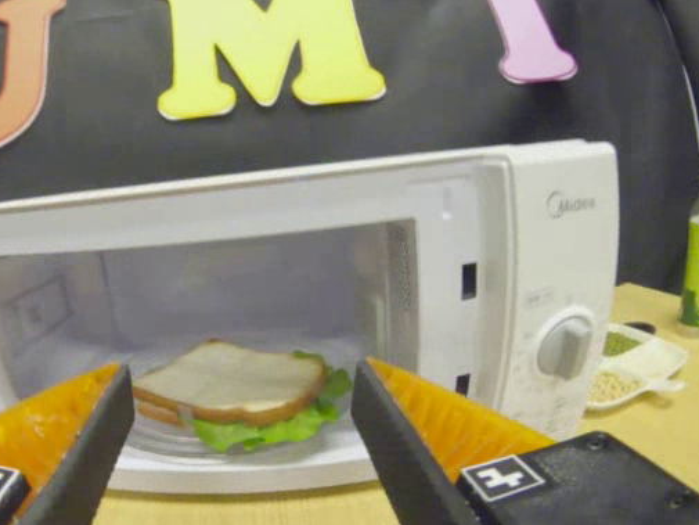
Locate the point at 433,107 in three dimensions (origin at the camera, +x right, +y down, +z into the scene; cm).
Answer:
(14.6, -26.8, 65.6)

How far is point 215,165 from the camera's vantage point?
599mm

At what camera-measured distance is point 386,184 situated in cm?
22.9

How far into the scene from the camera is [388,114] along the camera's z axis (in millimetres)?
644

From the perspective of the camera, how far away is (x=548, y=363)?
0.250 m

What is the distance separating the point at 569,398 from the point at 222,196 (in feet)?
0.903

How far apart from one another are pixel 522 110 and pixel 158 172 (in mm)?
610

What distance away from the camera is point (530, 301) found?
23.7 centimetres

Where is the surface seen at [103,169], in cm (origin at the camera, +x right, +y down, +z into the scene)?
(-35.1, -14.7, 54.7)

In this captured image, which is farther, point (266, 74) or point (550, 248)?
point (266, 74)

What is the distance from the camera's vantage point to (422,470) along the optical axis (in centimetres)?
9.4

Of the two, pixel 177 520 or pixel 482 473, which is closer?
pixel 482 473

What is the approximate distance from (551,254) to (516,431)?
0.489 feet

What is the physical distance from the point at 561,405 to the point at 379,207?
206 mm

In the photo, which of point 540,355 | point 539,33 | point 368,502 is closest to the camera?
point 540,355

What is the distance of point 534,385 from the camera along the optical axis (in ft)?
0.840

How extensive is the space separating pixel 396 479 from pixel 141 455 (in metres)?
0.253

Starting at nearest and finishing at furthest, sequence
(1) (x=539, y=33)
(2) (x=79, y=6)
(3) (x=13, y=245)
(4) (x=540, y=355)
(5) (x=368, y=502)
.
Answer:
(3) (x=13, y=245) → (4) (x=540, y=355) → (5) (x=368, y=502) → (2) (x=79, y=6) → (1) (x=539, y=33)

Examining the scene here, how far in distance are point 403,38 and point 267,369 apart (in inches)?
23.66

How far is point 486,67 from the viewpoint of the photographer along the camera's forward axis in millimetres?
663

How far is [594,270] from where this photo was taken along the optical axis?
24.3 cm

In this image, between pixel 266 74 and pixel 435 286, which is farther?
pixel 266 74

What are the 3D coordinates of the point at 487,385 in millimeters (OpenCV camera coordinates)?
(92, 89, 264)
